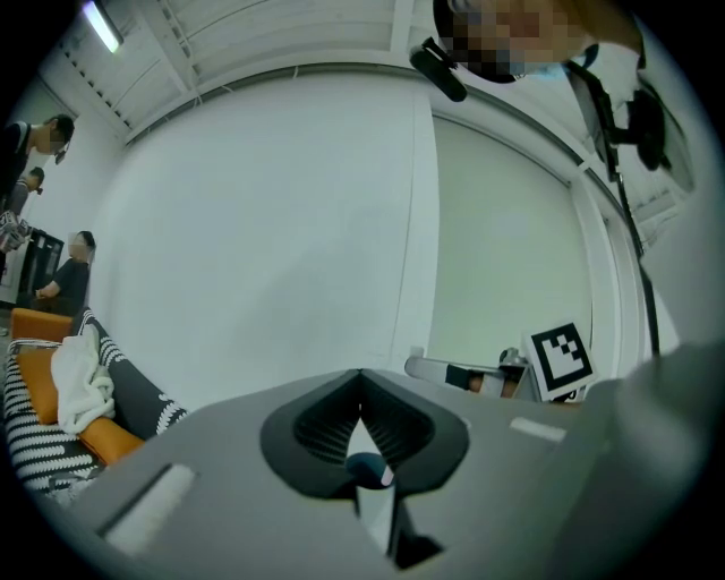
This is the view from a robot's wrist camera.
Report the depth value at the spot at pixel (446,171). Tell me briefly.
Somewhere near 75.2 centimeters.
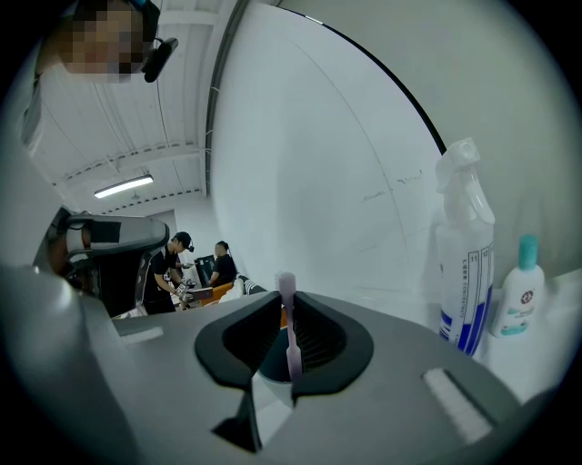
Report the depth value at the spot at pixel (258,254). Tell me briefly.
Somewhere near 92.1 centimeters.
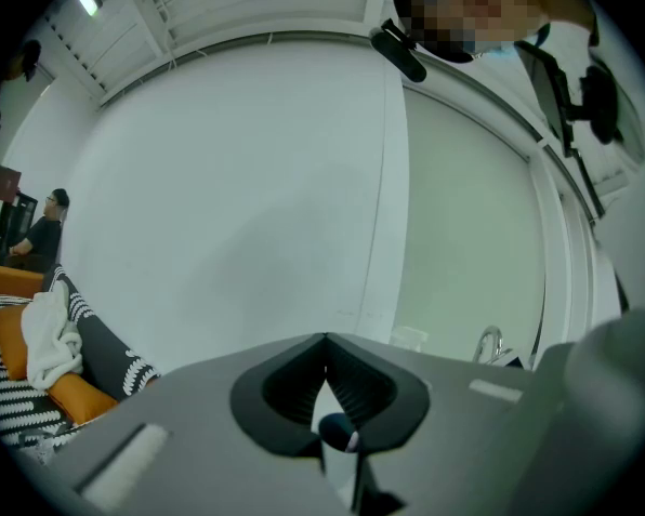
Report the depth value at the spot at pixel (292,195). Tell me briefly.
Somewhere near 44.7 centimeters.
